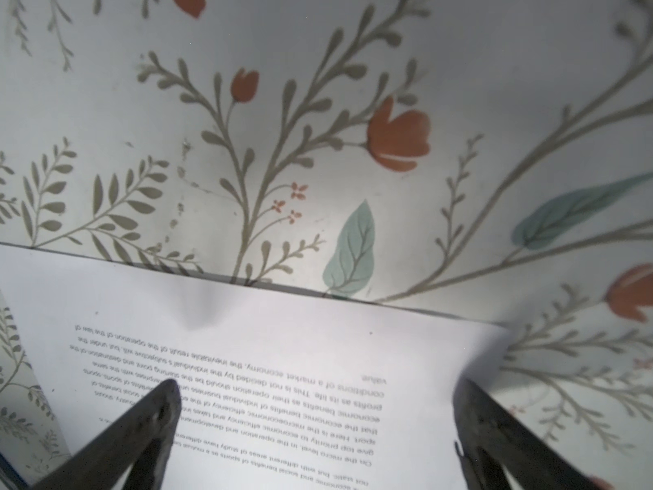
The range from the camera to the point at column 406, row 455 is 11.3 cm.
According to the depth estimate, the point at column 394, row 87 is 6.5 cm from the camera.
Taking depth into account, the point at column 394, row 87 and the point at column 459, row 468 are 12.9 cm apart.
